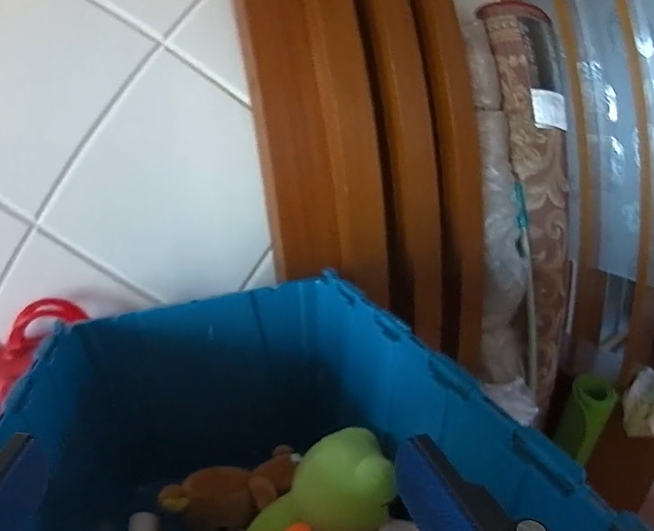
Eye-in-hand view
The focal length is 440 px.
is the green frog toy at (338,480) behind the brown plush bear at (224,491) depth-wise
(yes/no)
no
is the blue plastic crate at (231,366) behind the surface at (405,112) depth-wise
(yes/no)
no
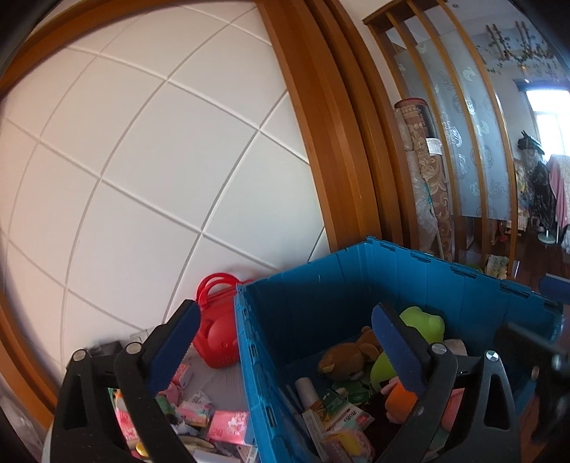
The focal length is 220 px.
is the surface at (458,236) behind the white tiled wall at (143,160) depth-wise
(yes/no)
yes
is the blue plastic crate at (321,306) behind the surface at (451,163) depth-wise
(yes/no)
no
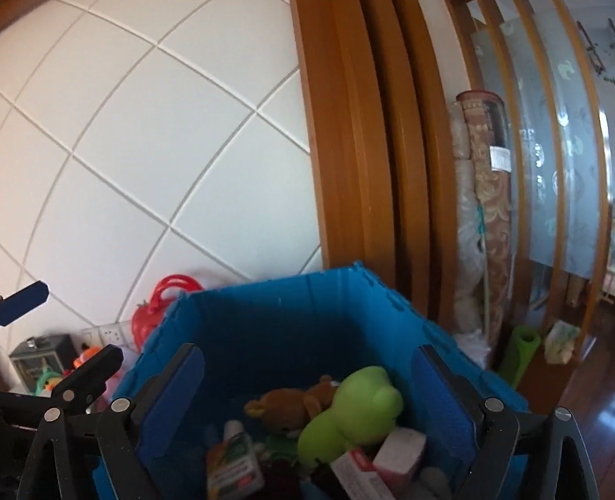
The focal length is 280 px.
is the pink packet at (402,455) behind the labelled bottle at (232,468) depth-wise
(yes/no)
no
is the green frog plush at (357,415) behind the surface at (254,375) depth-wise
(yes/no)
no
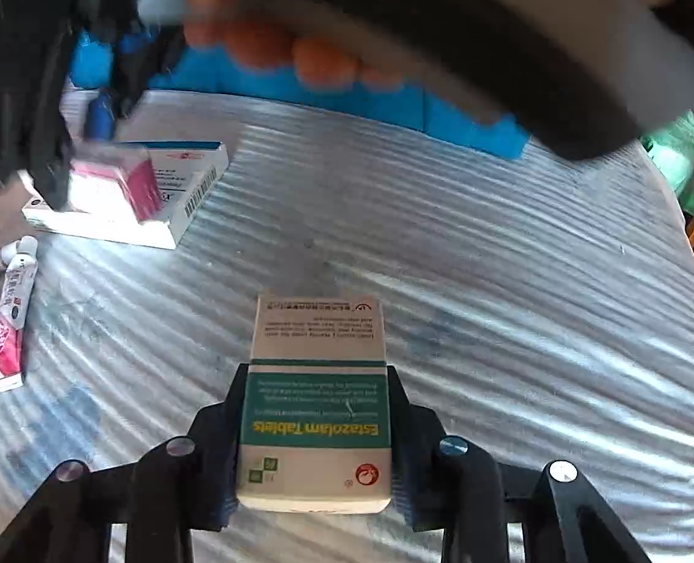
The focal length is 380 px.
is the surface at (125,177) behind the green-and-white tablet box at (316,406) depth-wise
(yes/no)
yes
